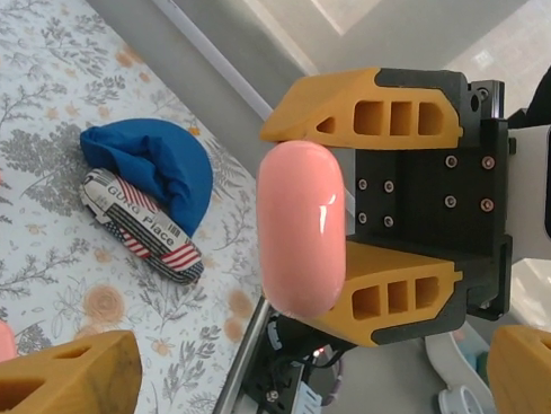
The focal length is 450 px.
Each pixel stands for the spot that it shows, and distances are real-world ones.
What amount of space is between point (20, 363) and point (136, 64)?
0.687 m

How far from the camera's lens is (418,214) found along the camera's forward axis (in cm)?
18.4

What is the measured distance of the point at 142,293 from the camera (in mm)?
468

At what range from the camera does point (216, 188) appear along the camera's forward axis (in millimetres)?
670

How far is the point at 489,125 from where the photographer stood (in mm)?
155

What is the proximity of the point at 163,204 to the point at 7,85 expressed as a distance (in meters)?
0.209

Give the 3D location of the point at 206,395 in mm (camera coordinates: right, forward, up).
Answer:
(-68, 454, -187)

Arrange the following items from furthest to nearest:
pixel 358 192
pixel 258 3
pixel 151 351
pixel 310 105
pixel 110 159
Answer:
1. pixel 258 3
2. pixel 110 159
3. pixel 151 351
4. pixel 358 192
5. pixel 310 105

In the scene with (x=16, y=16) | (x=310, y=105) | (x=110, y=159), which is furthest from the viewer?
(x=16, y=16)

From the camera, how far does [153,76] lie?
715mm

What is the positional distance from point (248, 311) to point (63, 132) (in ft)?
0.995

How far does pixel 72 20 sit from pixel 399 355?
756mm

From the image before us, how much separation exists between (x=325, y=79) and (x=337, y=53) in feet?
2.202

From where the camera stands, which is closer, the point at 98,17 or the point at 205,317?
the point at 205,317

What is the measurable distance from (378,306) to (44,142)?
1.480 ft

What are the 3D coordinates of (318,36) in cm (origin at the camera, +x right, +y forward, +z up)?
(7.4, 75.4, 29.6)

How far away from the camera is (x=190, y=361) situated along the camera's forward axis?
0.464m

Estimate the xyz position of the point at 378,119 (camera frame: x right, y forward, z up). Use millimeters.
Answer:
(32, 134, 27)

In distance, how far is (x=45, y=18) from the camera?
599mm

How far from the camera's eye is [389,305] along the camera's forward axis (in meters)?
0.149

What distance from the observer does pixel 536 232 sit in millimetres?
155

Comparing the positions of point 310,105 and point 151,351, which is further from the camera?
point 151,351

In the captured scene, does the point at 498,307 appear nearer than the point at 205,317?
Yes
